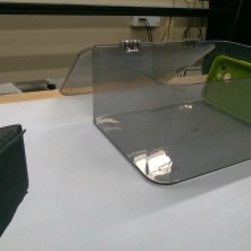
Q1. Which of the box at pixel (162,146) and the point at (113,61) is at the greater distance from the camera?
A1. point at (113,61)

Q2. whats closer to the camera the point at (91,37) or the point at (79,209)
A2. point at (79,209)

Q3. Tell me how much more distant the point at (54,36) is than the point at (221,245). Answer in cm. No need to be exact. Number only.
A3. 120

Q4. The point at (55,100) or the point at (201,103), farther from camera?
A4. point at (55,100)

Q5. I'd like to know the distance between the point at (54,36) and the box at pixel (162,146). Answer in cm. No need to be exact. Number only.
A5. 131

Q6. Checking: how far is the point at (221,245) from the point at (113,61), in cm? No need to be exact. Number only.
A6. 19

